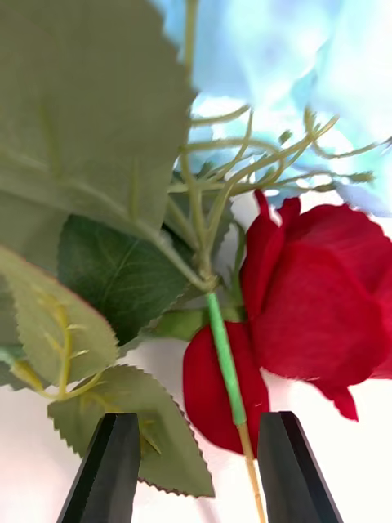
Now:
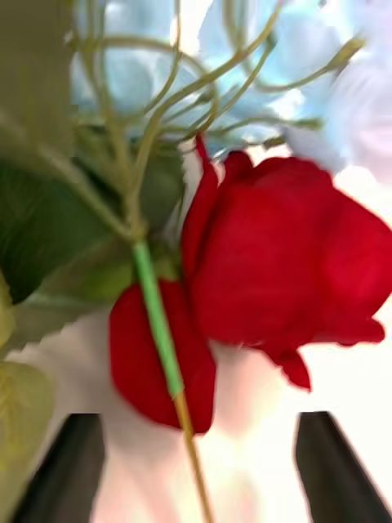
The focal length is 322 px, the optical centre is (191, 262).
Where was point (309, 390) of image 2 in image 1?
[356, 420]
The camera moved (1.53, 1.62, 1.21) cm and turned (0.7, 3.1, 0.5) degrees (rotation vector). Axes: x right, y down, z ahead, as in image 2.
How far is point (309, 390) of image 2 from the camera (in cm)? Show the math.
Match in image 1: (356, 420)
Lens distortion: small
Without the rotation = (356, 420) rotated by (-0.7, -3.1, -0.5) degrees = (337, 419)
Parallax in y = 419 − 390 = 29 px
Pixels from centre = 419 − 262 = 157 px
Depth = (focal length × move down − pixels from centre × move ahead) / parallax = (322 × 1.62 − 157 × 1.21) / 29 = (521.64 − 189.97) / 29 = 331.67 / 29 = 11.4 cm
